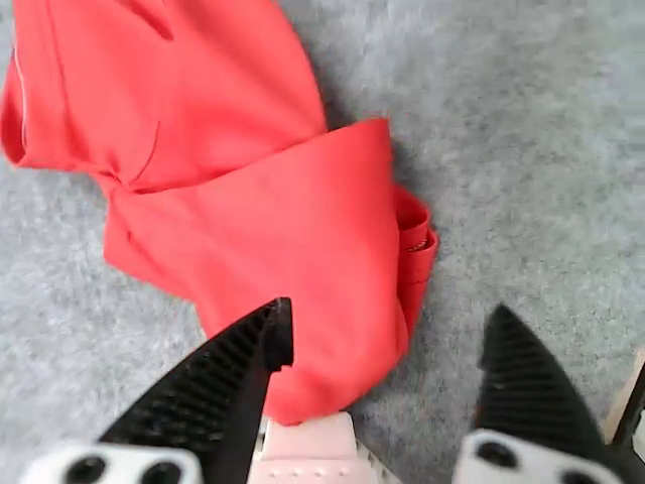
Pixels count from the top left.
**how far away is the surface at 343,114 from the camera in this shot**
roughly 0.244 meters

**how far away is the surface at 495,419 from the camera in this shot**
roughly 0.083 meters

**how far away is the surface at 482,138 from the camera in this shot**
roughly 0.242 meters

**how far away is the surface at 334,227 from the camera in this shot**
roughly 0.185 meters

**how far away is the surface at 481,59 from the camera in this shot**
roughly 0.239 meters

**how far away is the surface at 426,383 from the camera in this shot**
roughly 0.250 meters

